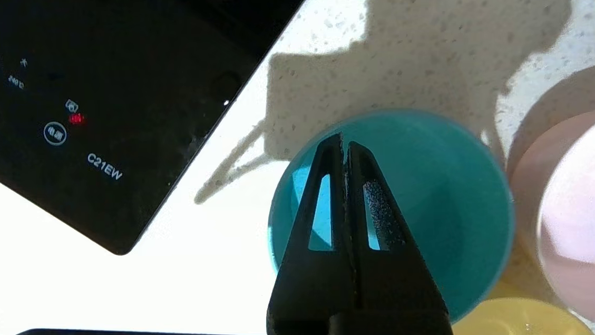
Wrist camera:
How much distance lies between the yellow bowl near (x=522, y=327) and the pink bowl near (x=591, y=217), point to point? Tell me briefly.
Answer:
Approximately 0.089 meters.
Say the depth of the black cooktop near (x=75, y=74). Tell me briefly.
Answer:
Maybe 0.202 meters.
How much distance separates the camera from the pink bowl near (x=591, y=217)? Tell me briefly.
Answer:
Around 0.220 meters.
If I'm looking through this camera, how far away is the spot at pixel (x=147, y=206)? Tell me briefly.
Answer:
Roughly 0.217 meters from the viewpoint.
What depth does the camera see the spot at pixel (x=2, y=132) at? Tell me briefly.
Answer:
Around 0.206 meters.
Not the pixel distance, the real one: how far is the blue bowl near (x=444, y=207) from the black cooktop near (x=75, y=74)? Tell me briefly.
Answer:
0.226 meters
